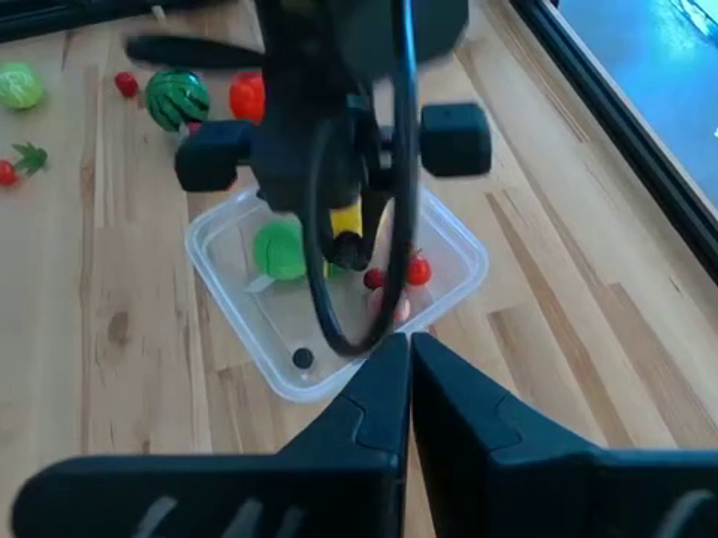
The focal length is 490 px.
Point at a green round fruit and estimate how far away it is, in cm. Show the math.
Location: (17, 90)
Opposite edges: (15, 63), (15, 108)
Size in the image = 108 - 63 = 45 px
True size ≈ 4.6 cm
Depth = focal length · true size / size in the image = 490 · 4.6 / 45 = 50.1 cm
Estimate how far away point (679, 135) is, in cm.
149.1
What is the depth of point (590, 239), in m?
0.415
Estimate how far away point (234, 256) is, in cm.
42.1
